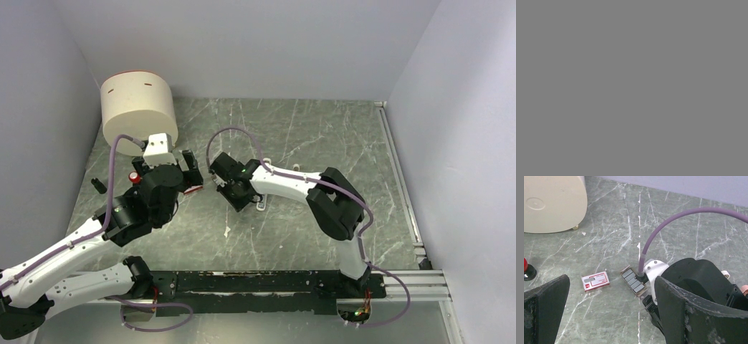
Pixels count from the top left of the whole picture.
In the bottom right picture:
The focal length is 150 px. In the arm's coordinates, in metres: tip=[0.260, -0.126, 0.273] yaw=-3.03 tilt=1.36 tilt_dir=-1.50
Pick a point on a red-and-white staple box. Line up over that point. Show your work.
Red-and-white staple box: at (595, 281)
Spot straight below the gripper: (594, 314)
Gap right in the picture ≈ -0.004 m
Gap up in the picture ≈ 0.081 m
Picture right, in the arm's axes = (cos(yaw), sin(yaw)) = (cos(-3.03), sin(-3.03)) = (-0.994, -0.111)
Picture up, in the arm's axes = (-sin(yaw), cos(yaw)) = (0.111, -0.994)
Move = gap right × picture right + gap up × picture up = -0.004 × (-0.994, -0.111) + 0.081 × (0.111, -0.994) = (0.013, -0.080) m
Goal = tip + move = (0.260, -0.126) + (0.013, -0.080) = (0.273, -0.206) m
Length of the move = √(0.013² + (-0.080)²) = 0.081 m
Lined up before moving (within 0.02 m)? 0.081 ≥ 0.02, so no
